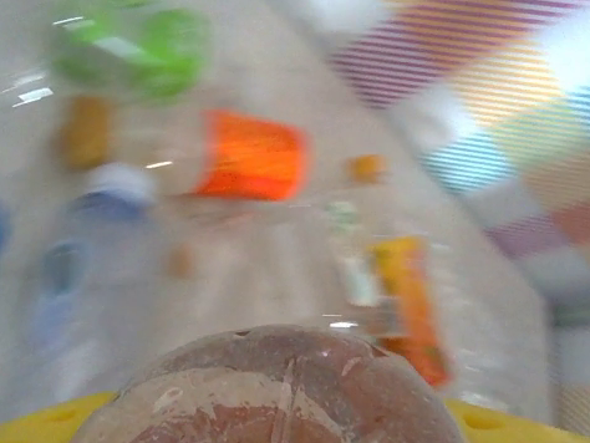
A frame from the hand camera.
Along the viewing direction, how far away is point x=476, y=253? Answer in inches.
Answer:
25.6 inches
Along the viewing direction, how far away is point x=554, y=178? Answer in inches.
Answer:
23.7 inches
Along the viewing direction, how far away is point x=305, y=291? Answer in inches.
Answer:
14.9 inches
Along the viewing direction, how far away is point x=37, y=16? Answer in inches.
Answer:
11.3 inches
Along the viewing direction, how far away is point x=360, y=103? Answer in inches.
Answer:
21.2 inches
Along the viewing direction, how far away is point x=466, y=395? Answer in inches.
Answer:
20.9 inches
